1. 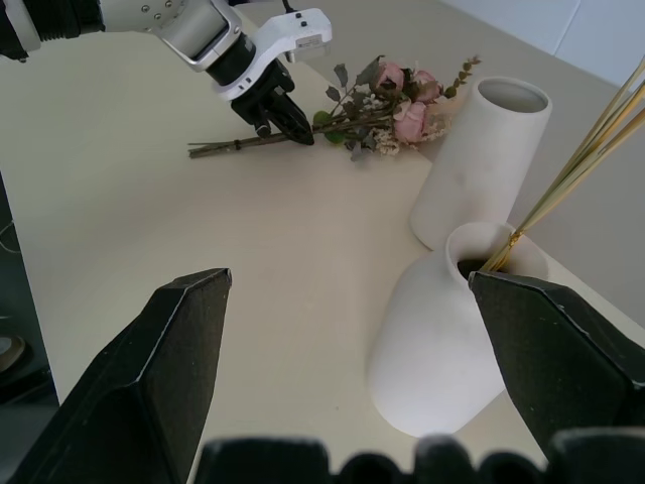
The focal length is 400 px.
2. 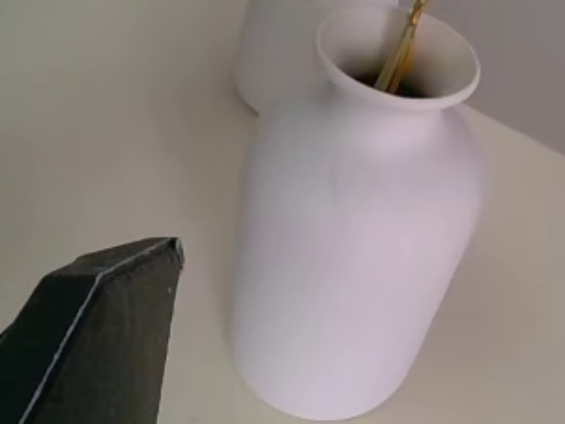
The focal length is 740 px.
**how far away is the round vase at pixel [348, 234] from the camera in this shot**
Roughly 219 millimetres

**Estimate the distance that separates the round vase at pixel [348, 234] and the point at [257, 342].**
Roughly 71 millimetres

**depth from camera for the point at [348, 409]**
Roughly 282 millimetres

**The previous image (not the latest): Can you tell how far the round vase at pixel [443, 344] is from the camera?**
Roughly 194 millimetres

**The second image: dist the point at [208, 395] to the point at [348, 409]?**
Roughly 54 millimetres

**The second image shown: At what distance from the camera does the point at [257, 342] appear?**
Roughly 269 millimetres

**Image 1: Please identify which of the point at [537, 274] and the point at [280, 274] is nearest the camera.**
The point at [537, 274]

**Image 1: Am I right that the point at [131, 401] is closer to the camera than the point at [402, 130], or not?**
Yes

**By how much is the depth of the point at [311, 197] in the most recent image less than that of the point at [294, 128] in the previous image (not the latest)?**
215 millimetres

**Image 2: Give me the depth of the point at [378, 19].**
Roughly 225 millimetres

